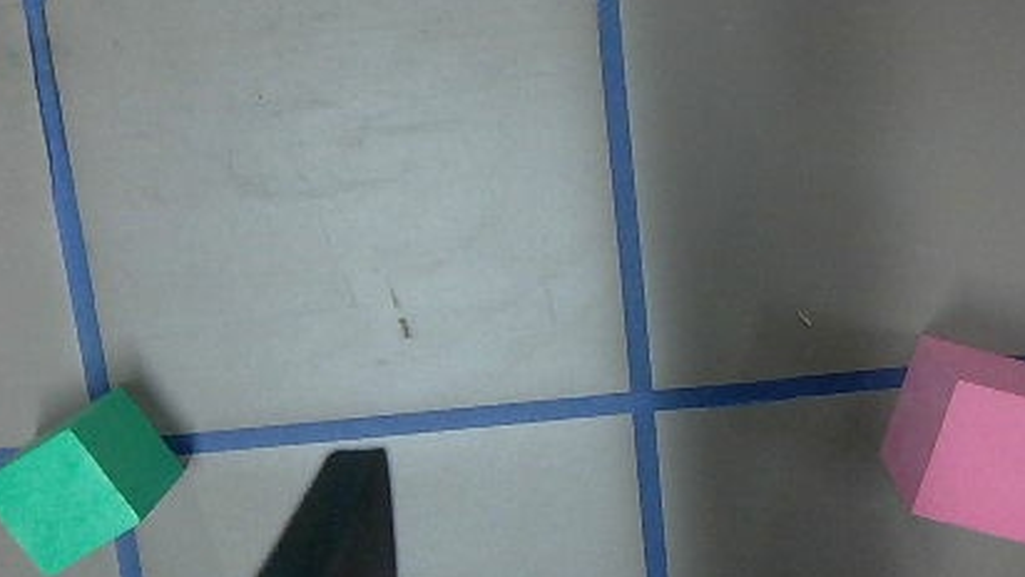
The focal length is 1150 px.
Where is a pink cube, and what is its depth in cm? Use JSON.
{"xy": [988, 436], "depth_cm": 46.6}
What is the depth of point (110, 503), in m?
0.481
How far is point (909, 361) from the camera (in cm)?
51.7
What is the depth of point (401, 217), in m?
0.507
